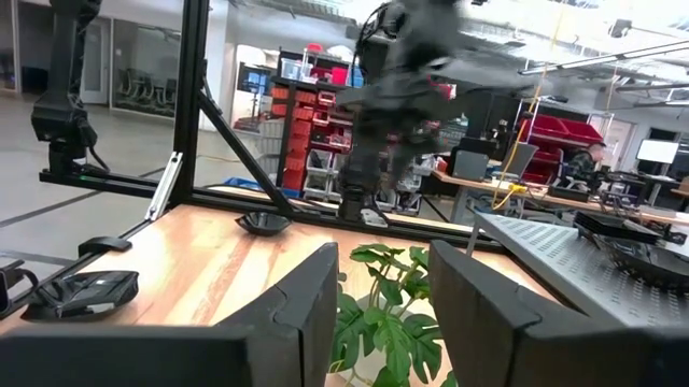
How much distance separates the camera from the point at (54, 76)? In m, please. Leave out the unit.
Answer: 0.65
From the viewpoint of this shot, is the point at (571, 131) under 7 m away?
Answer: yes
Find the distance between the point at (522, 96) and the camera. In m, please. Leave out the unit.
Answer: 4.39
